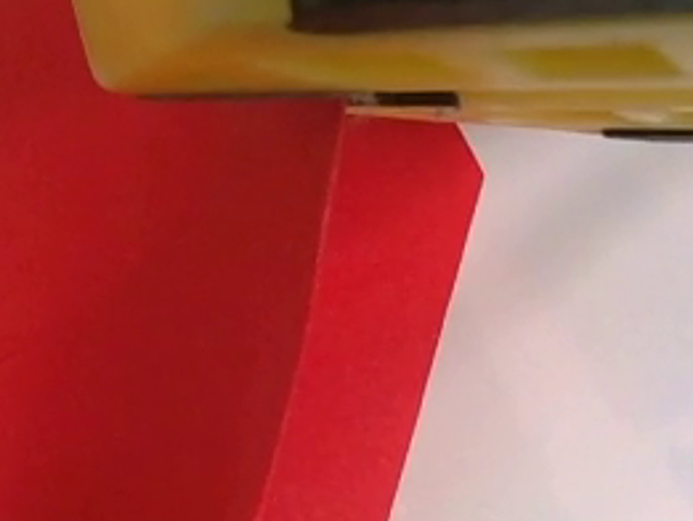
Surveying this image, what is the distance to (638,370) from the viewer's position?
149 millimetres

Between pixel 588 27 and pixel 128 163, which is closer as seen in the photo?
pixel 588 27

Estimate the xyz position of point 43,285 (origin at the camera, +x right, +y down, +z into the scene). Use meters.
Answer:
(-0.036, 0.003, 0.121)

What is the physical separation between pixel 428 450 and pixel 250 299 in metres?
0.03

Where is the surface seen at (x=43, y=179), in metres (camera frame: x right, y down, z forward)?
(-0.037, -0.010, 0.125)

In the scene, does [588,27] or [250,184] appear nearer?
[588,27]

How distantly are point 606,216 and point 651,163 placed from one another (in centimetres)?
1.3

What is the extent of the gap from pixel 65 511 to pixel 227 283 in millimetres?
34

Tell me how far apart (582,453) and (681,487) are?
0.01m

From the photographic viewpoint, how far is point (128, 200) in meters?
0.13

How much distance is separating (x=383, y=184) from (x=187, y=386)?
0.04 meters

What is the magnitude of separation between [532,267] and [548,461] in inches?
1.05

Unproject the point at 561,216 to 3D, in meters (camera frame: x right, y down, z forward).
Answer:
(0.029, -0.006, 0.154)

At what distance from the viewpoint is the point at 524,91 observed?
0.230ft

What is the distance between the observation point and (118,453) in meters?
0.12

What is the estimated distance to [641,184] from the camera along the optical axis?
0.16 meters

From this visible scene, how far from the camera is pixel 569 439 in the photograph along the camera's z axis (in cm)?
14.2

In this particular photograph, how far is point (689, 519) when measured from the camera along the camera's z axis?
0.471 ft

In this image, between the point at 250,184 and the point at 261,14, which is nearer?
the point at 261,14

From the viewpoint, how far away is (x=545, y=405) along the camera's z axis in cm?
14.2

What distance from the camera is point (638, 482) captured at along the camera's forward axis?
0.14m
